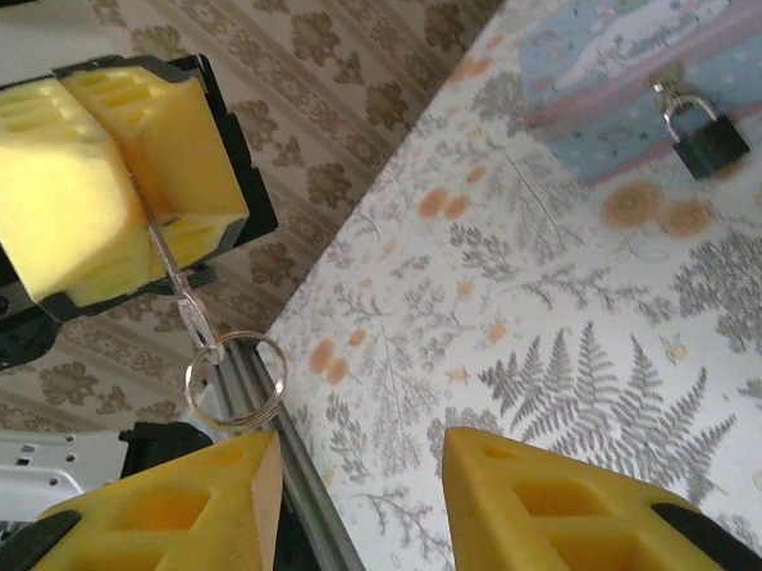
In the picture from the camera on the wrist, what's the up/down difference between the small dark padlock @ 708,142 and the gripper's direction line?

0.011 metres up

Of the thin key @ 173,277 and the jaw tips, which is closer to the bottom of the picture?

the jaw tips

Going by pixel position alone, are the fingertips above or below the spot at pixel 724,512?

above

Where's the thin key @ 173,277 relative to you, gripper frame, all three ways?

0.039 metres left, 0.026 metres up, 0.023 metres forward

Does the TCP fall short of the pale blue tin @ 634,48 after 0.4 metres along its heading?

no

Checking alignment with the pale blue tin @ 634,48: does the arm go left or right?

right

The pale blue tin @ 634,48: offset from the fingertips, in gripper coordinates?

0.180 metres right, 0.063 metres up, 0.275 metres forward

